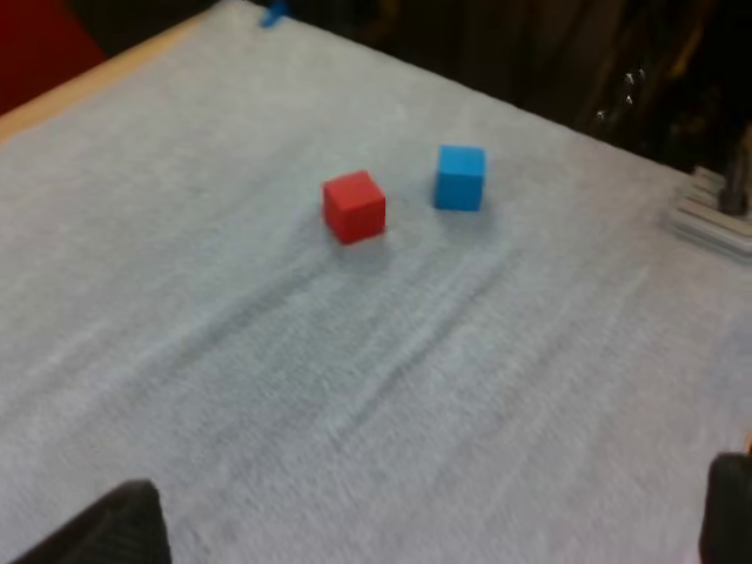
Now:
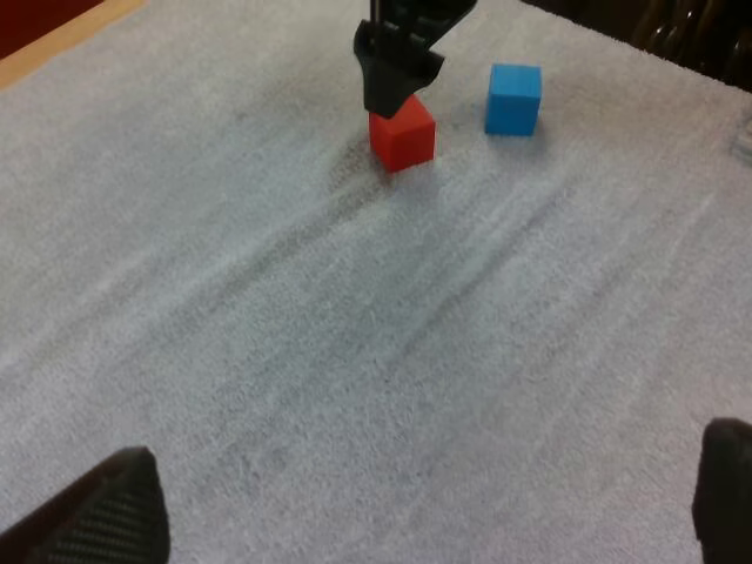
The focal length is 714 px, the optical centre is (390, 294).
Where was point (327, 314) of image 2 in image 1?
[280, 384]
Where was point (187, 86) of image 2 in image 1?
[145, 163]
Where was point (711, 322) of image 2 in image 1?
[650, 387]
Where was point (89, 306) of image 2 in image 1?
[40, 379]
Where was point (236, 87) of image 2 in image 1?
[194, 165]
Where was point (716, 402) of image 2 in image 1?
[658, 466]
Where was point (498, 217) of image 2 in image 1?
[447, 288]
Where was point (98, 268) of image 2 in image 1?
[49, 341]
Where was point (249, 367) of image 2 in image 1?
[201, 438]
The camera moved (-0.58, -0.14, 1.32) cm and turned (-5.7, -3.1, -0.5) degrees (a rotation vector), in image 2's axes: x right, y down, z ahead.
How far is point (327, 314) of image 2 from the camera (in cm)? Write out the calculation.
In image 1: (280, 384)
Lens distortion: small
Corrected for the turn = (280, 384) rotated by (5.7, 3.1, 0.5) degrees = (319, 311)
Shift in x = 319 − 327 = -8 px, too small to triangulate
Estimated depth ≈ 46.2 cm
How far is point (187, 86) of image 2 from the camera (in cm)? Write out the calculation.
In image 1: (145, 163)
Lens distortion: small
Corrected for the turn = (145, 163) rotated by (5.7, 3.1, 0.5) degrees = (184, 89)
Shift in x = 184 − 187 = -3 px, too small to triangulate
Estimated depth ≈ 61.4 cm
